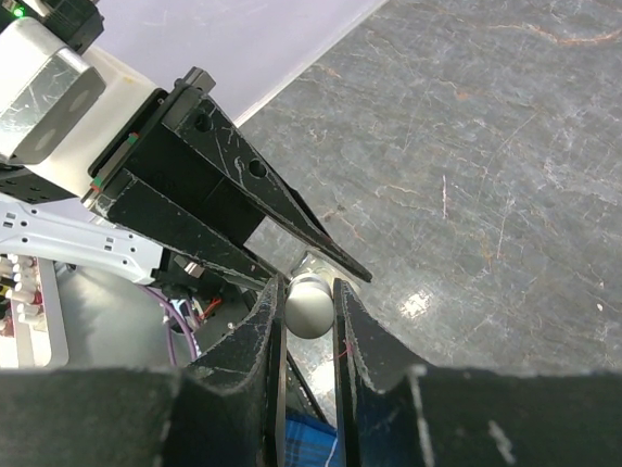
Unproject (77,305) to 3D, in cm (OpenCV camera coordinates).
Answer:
(-44.7, 13.8, 81.7)

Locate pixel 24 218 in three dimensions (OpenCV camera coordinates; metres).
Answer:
(-0.320, -0.016, 0.476)

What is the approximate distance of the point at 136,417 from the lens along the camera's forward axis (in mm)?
33

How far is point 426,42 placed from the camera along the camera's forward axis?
2.314ft

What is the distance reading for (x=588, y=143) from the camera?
546mm

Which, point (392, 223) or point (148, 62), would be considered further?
point (148, 62)

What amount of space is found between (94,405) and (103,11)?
73.7 cm

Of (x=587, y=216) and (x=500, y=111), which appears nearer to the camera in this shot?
(x=587, y=216)

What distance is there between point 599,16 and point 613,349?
47.0 cm

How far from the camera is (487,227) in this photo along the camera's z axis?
56.2 cm

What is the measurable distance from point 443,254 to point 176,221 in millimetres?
453

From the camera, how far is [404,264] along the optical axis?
591 millimetres

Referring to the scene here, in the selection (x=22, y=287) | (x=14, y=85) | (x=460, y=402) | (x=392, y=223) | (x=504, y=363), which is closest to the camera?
(x=460, y=402)

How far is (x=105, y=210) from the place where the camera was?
17.3 centimetres

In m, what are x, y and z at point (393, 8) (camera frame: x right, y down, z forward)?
(0.150, -0.409, 0.759)

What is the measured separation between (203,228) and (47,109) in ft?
0.262

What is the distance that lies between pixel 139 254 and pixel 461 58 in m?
0.567

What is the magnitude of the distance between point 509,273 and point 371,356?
0.510 metres

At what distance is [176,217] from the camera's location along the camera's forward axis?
0.625ft

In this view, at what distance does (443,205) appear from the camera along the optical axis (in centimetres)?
59.7

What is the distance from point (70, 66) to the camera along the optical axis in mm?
136

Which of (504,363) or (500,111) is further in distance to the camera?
(500,111)

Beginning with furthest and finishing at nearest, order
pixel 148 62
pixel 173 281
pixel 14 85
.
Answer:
pixel 148 62 → pixel 173 281 → pixel 14 85
